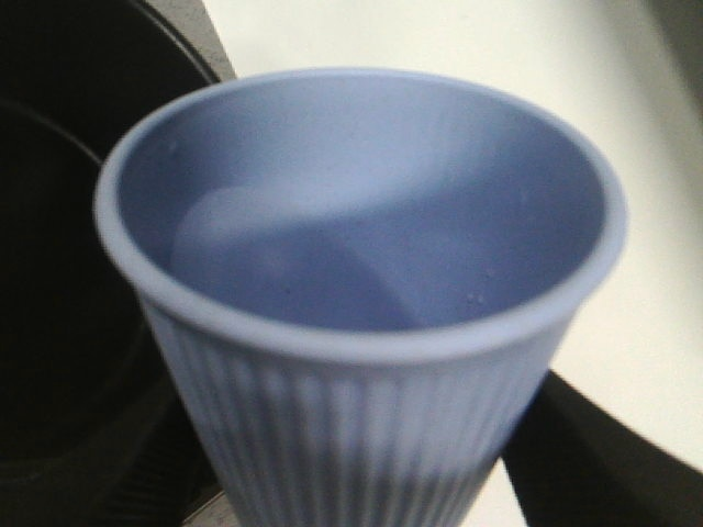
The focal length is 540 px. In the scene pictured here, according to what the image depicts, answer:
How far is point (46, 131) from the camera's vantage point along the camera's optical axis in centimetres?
25.0

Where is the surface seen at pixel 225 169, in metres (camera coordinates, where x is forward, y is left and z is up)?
(0.122, 0.029, 0.019)

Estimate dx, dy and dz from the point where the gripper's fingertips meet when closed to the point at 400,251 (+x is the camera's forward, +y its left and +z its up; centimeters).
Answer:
(2.9, -1.1, 3.2)

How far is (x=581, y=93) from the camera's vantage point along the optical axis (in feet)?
1.070

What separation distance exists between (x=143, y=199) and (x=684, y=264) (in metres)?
0.321

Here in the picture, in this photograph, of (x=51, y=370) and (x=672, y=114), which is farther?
(x=672, y=114)

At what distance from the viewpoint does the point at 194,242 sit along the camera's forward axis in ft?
0.383

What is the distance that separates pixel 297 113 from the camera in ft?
0.427

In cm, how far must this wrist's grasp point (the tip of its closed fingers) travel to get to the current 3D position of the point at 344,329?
3.5

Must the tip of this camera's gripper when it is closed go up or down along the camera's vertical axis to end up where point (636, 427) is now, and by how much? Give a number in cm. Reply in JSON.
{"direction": "down", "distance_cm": 8.3}

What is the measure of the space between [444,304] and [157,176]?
3.04 inches

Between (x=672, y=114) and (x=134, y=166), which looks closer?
(x=134, y=166)

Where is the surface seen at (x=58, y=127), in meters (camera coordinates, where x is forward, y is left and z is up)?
(0.251, 0.137, 0.058)

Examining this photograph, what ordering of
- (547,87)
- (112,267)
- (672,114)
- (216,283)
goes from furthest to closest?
1. (547,87)
2. (672,114)
3. (112,267)
4. (216,283)

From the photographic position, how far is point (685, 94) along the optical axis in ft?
0.980

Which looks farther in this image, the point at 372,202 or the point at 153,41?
the point at 153,41

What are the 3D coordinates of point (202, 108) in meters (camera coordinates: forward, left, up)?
(0.113, 0.032, 0.030)

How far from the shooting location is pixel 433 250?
0.463 ft

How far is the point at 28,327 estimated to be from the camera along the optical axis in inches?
9.28

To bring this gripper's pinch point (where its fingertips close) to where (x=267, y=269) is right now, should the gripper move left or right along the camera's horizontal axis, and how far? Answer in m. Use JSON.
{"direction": "left", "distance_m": 0.023}

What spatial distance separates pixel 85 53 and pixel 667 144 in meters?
0.303

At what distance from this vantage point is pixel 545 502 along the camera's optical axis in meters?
0.065

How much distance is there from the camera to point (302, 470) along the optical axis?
0.081 metres

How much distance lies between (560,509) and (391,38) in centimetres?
36.7

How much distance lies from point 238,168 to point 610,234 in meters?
0.080

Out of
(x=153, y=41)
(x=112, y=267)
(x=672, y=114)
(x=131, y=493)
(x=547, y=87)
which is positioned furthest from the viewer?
(x=547, y=87)
